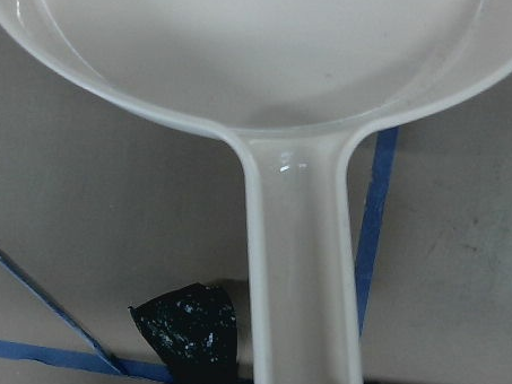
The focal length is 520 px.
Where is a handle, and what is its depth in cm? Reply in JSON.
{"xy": [306, 359], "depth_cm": 14.6}
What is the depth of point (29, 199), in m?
0.271
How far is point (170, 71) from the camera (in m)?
0.212
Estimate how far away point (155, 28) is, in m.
0.213
